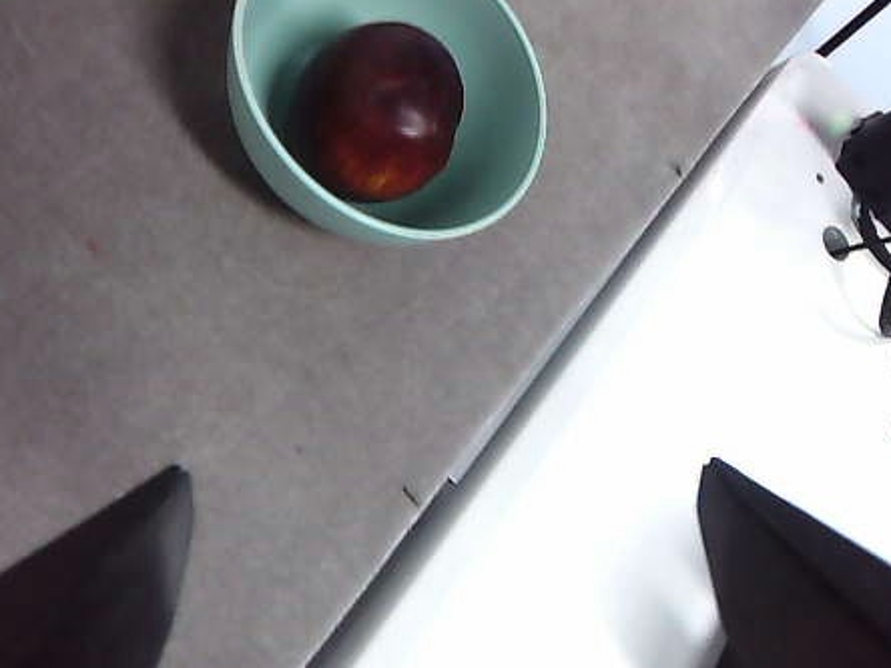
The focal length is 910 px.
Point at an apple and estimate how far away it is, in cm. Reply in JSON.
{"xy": [378, 111], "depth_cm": 30.8}
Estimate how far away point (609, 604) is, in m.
0.362
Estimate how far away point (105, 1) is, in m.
0.327
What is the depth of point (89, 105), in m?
0.313
